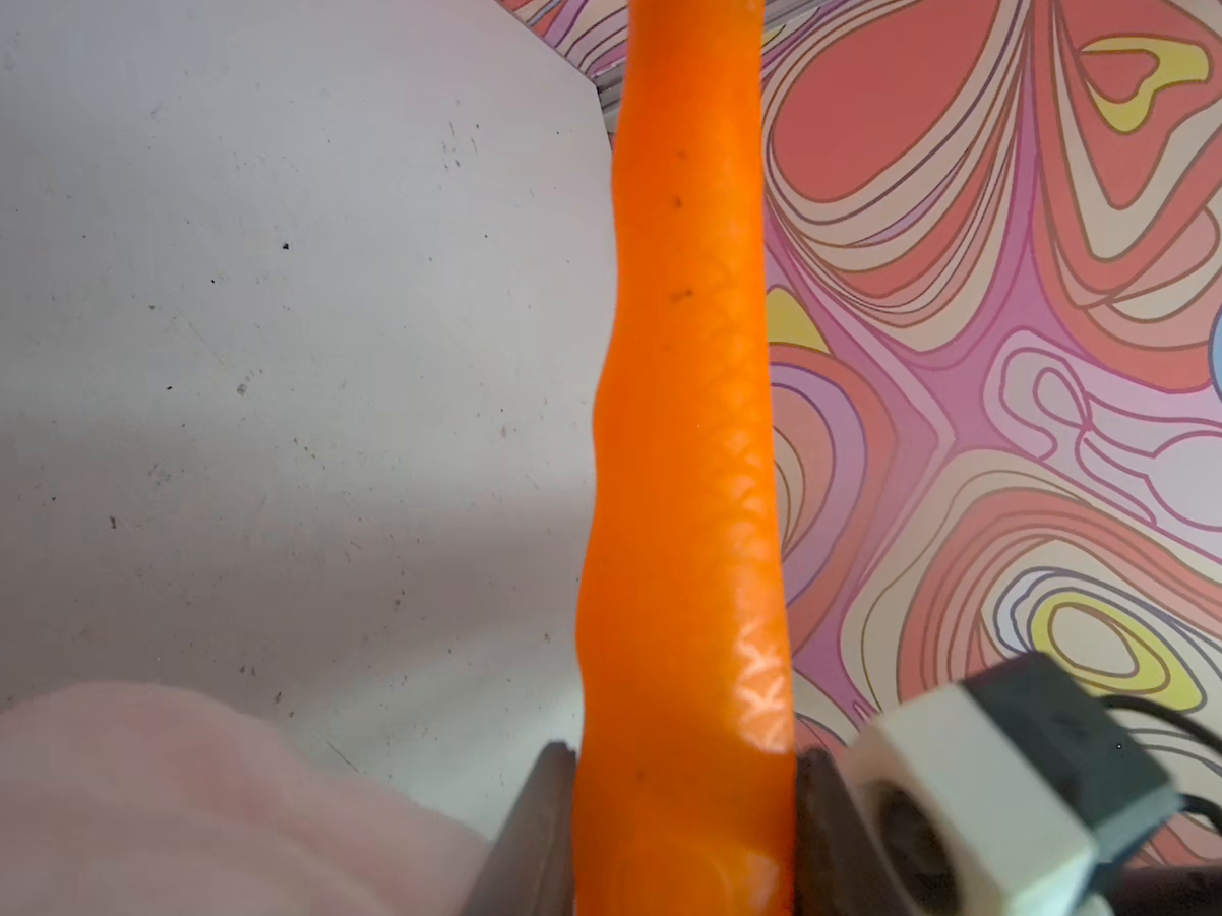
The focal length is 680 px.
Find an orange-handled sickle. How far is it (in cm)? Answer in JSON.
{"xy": [684, 792], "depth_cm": 7.4}
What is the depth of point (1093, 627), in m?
0.661
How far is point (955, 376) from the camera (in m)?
0.709
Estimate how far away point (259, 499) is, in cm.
30.9
